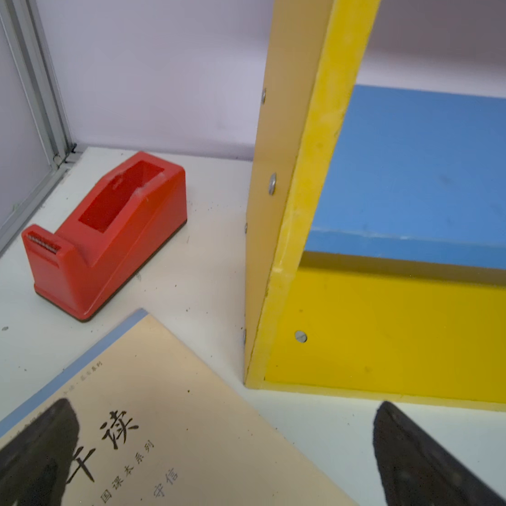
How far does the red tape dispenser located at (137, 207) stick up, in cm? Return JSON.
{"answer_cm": 7.0}
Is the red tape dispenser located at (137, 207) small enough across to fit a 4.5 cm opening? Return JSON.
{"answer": false}
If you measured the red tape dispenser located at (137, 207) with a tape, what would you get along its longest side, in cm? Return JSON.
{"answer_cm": 15.9}
